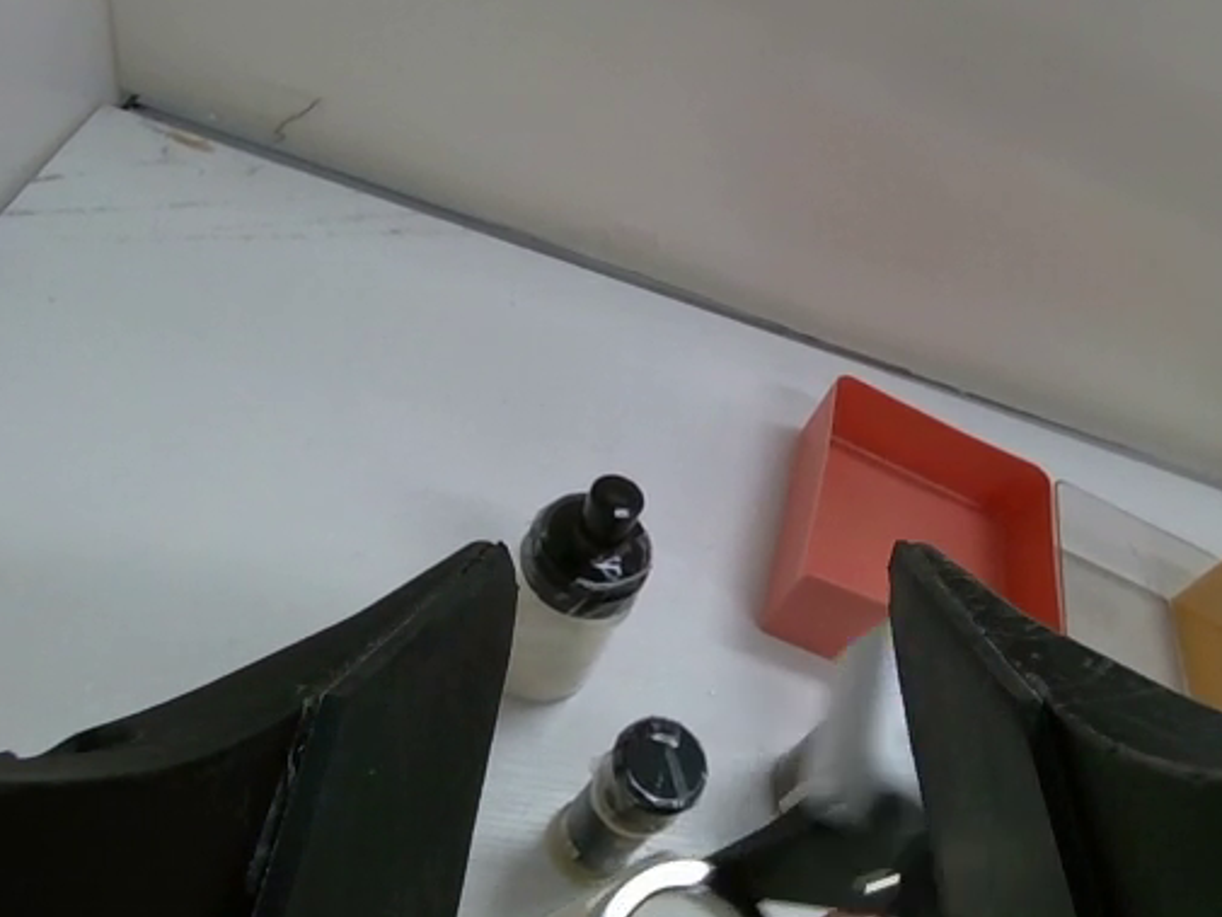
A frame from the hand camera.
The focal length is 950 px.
The camera depth at the small black-capped shaker located at (652, 775) is 15 inches.
The distance from the camera to the red tray located at (884, 477) is 28 inches.
The vector from the small black-capped shaker located at (652, 775) to the red tray located at (884, 477) has a length of 15 inches.
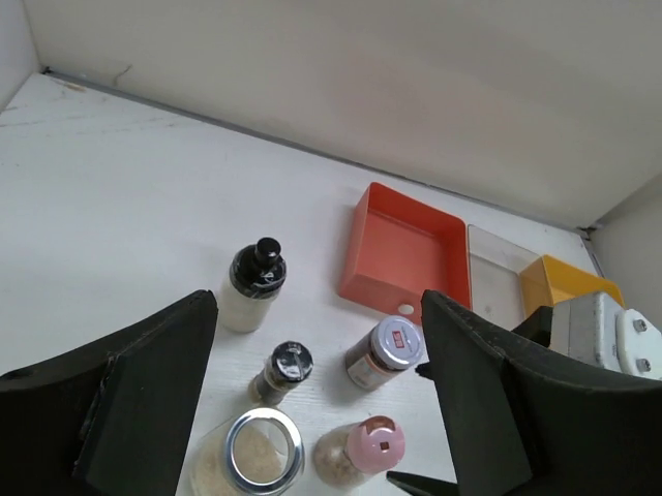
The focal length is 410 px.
The camera depth at the red tray located at (408, 245) is 27 inches.
The distance from the camera to the small black-capped shaker located at (251, 286) is 16 inches.
The vector from the red tray located at (408, 245) to the small black-capped shaker located at (251, 286) has a length of 14 inches.
